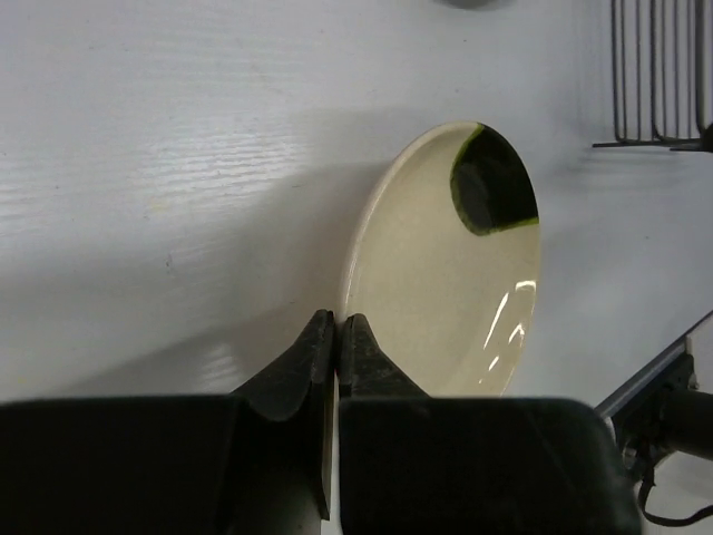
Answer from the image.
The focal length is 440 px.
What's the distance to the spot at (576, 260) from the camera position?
The picture puts the spot at (576, 260) at a depth of 0.342 meters.
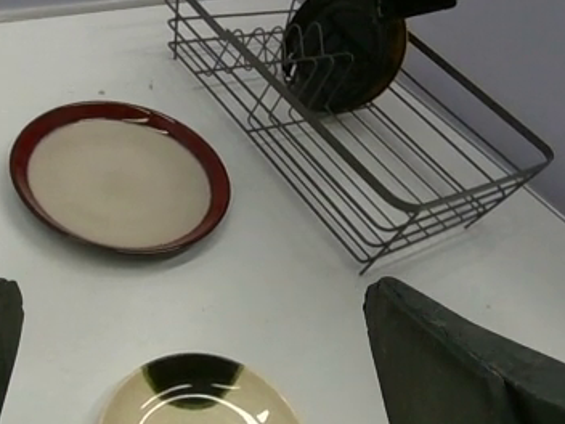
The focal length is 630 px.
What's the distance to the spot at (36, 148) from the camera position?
The picture puts the spot at (36, 148) at a depth of 0.566 meters.
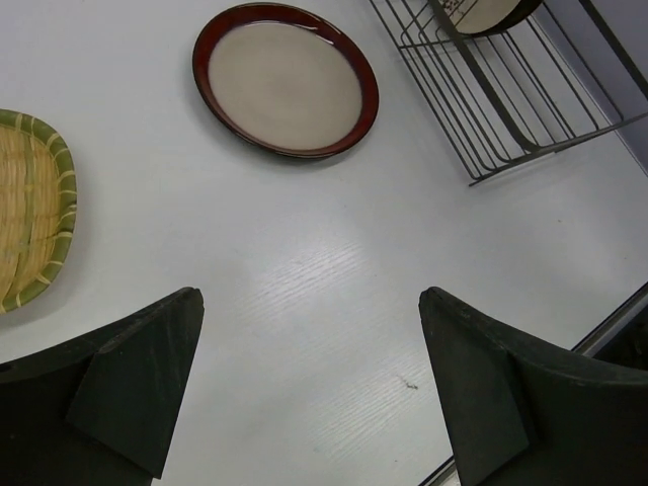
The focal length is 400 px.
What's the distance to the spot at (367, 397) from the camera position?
The picture puts the spot at (367, 397) at a depth of 0.355 meters.
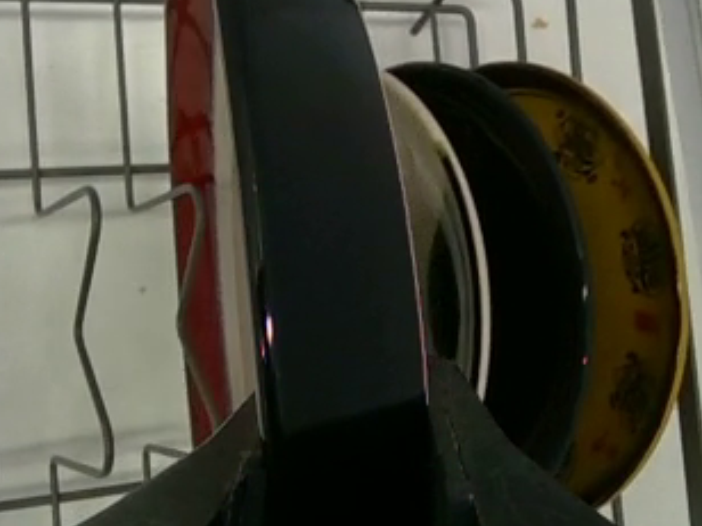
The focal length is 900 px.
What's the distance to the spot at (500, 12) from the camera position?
The picture puts the spot at (500, 12) at a depth of 0.388 meters.
